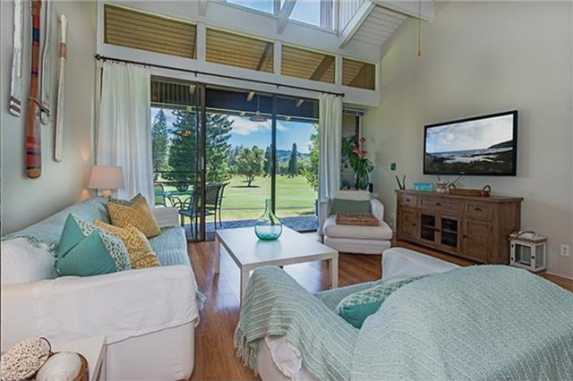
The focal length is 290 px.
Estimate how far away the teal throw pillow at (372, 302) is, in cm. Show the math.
Edges: (356, 328), (424, 275)
Real size ≈ 27.9 cm
Apparent size = √((424 - 356)² + (328 - 275)²) = 86 px
Distance = focal length · real size / apparent size = 290 · 27.9 / 86 = 94.1 cm
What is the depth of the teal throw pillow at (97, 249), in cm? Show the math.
Edges: (55, 255), (129, 255)
Real size ≈ 31.9 cm
Apparent size = 129 - 55 = 74 px
Distance = focal length · real size / apparent size = 290 · 31.9 / 74 = 125.0 cm
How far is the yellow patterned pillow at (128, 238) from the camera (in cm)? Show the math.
Edges: (94, 220), (159, 265)
Real size ≈ 42.6 cm
Apparent size = √((159 - 94)² + (265 - 220)²) = 79 px
Distance = focal length · real size / apparent size = 290 · 42.6 / 79 = 156.4 cm
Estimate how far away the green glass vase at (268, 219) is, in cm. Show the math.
Edges: (268, 198), (268, 241)
Real size ≈ 38.1 cm
Apparent size = 241 - 198 = 43 px
Distance = focal length · real size / apparent size = 290 · 38.1 / 43 = 257.0 cm
